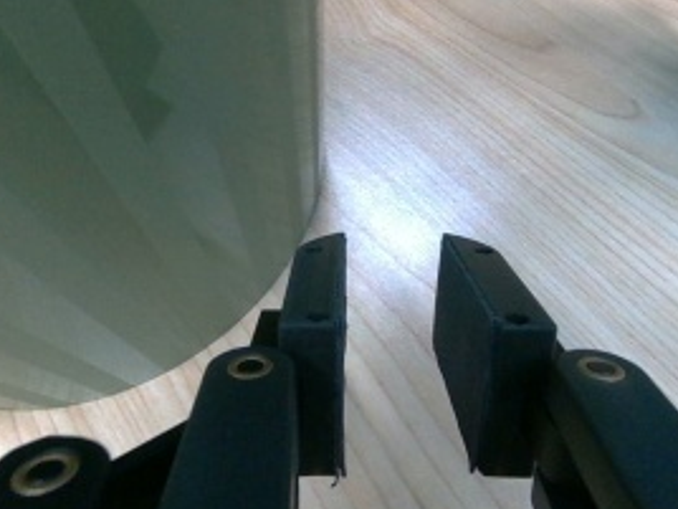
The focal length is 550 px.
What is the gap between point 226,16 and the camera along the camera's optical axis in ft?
0.293

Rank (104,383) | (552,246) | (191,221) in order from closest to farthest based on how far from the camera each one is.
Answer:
(191,221) → (104,383) → (552,246)

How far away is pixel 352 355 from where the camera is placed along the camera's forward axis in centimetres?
15.2

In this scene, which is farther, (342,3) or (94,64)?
(342,3)

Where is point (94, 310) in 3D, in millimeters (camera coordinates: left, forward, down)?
(51, 115, 12)

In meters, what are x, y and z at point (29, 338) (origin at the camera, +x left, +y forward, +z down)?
(0.063, 0.112, 0.017)

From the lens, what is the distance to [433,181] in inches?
7.03

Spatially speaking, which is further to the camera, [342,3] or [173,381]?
[342,3]

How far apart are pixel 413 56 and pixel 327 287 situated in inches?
5.88

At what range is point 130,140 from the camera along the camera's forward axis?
0.296ft

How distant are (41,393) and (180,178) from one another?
7.5 cm

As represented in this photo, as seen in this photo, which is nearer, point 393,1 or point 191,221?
point 191,221

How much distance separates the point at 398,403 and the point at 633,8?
0.179 m

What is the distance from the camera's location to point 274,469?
2.07 inches

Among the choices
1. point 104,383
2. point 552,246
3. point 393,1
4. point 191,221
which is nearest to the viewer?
point 191,221

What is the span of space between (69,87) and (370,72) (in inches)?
5.68

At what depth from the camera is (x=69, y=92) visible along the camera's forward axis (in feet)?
0.251

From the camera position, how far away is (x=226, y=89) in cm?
10.0

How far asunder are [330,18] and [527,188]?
4.22 inches

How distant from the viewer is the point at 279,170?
0.446ft

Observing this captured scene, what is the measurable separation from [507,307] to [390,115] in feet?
0.420

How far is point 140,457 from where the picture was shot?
6.4 centimetres

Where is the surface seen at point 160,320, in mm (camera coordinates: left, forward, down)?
(43, 133, 16)
